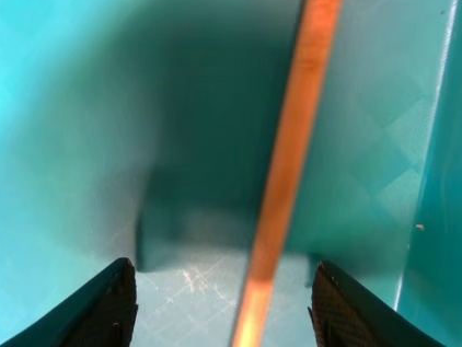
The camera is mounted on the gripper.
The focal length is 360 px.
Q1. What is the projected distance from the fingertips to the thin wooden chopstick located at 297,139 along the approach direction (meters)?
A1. approximately 0.010m

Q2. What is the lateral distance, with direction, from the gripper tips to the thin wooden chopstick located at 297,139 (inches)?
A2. right: 0.7in

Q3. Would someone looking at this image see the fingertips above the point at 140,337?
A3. yes

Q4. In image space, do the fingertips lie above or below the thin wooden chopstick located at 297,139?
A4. below

